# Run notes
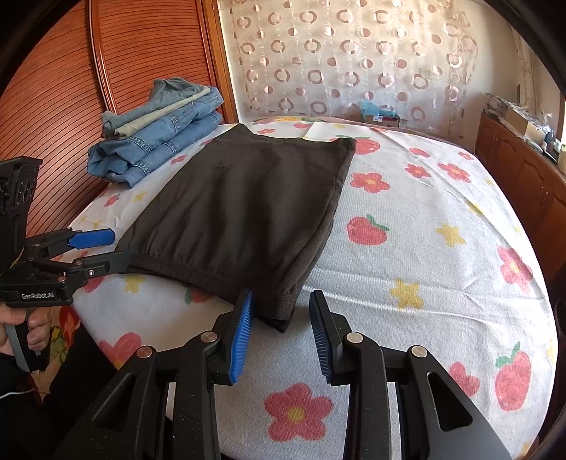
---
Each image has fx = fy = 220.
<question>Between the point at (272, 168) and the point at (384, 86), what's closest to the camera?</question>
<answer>The point at (272, 168)</answer>
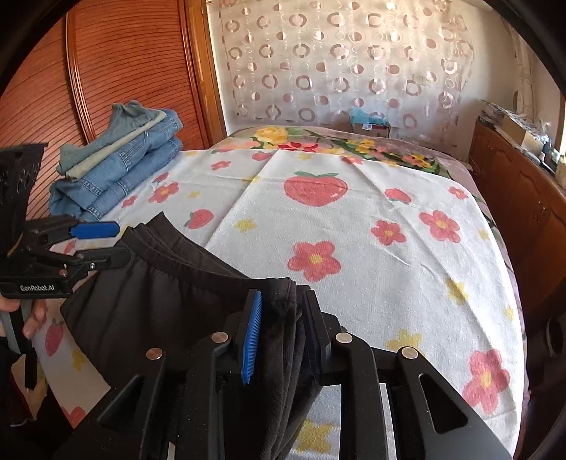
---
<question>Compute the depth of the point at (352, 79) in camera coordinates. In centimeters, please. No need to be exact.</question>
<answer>136 centimeters</answer>
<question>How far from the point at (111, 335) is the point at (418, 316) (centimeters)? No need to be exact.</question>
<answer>23 centimeters</answer>
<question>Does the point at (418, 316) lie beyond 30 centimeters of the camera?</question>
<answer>No</answer>
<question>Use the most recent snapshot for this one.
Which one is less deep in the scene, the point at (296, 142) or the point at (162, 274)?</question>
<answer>The point at (162, 274)</answer>
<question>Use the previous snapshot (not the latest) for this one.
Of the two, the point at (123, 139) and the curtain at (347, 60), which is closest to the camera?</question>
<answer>The point at (123, 139)</answer>
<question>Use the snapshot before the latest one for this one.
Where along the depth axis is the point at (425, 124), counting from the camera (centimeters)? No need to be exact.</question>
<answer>138 centimeters</answer>
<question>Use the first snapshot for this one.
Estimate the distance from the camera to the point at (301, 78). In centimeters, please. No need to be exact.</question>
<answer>158 centimeters</answer>
